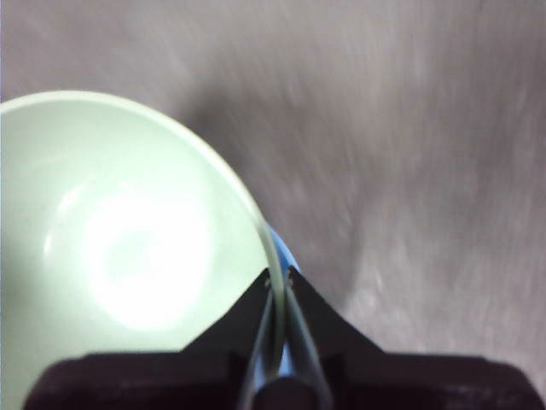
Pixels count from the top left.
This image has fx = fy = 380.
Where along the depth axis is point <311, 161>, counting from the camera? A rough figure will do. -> The depth is 22 cm.
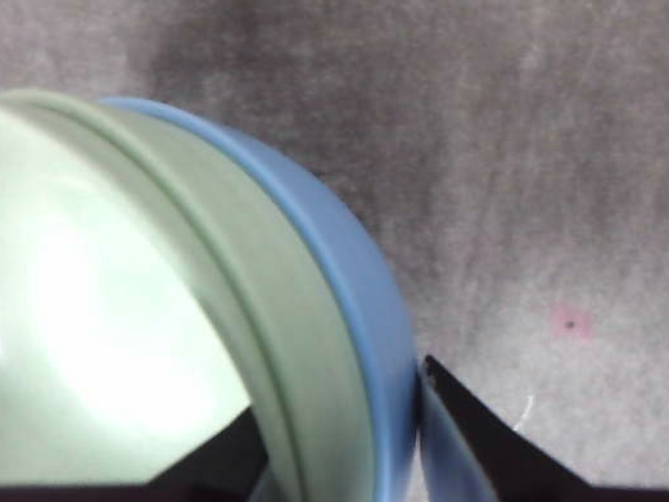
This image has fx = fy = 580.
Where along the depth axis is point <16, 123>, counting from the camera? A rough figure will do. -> The depth is 9 cm.
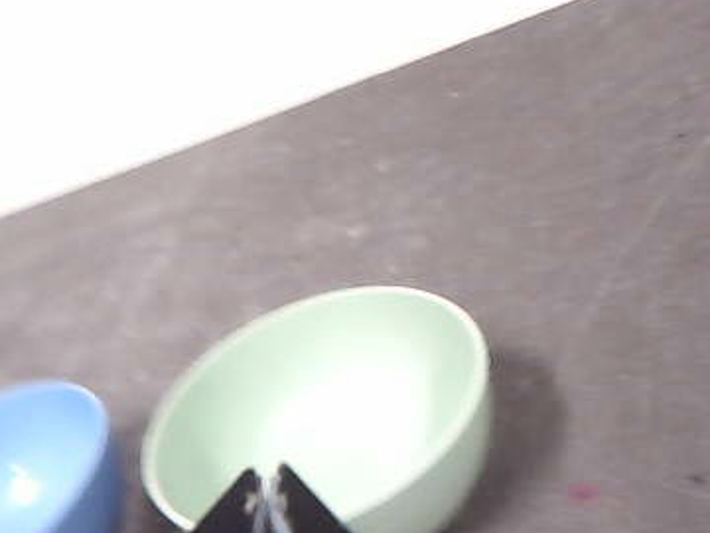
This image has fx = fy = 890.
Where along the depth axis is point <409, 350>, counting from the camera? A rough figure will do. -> The depth is 37 cm.
